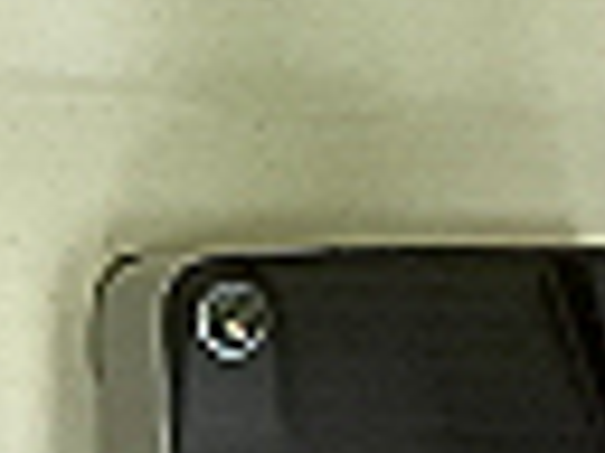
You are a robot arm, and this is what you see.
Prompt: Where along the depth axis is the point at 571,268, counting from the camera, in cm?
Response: 83.1 cm

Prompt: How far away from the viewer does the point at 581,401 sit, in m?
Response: 0.797 m

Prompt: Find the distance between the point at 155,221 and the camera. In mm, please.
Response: 942 mm

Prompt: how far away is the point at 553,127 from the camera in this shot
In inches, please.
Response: 47.3 in

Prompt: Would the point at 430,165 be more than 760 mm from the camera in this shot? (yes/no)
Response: yes

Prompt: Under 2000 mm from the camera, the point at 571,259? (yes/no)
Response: yes

